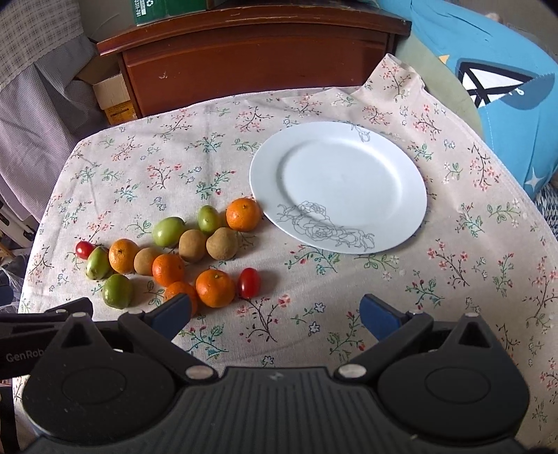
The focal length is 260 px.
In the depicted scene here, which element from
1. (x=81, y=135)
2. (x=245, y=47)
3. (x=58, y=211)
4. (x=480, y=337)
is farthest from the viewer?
(x=81, y=135)

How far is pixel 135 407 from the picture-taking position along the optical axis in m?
0.040

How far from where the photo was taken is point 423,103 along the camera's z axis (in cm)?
28.0

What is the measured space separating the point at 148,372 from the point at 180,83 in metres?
0.429

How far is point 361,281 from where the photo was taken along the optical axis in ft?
0.732

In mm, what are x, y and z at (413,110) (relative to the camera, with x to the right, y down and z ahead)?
(202, -183, 311)

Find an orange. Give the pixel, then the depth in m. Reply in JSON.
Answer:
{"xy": [243, 214], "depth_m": 0.240}

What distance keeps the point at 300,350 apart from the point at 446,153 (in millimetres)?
300

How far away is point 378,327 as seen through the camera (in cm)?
10.7

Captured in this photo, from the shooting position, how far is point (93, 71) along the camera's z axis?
0.426 meters

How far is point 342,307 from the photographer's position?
0.211 metres

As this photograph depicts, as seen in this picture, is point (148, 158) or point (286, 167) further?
point (148, 158)

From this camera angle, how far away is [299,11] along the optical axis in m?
0.262

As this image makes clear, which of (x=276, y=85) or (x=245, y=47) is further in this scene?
(x=276, y=85)

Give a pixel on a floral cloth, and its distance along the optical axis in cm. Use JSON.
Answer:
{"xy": [453, 244], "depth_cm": 24.0}

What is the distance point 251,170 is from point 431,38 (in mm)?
321

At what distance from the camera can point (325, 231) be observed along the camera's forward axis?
242mm

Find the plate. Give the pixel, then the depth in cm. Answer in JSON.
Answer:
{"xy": [401, 182], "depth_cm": 27.5}

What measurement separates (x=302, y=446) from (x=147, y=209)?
0.959 ft

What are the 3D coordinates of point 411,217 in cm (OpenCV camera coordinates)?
(14.3, -1.8, 24.6)

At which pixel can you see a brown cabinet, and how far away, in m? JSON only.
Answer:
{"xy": [258, 59], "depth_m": 0.339}
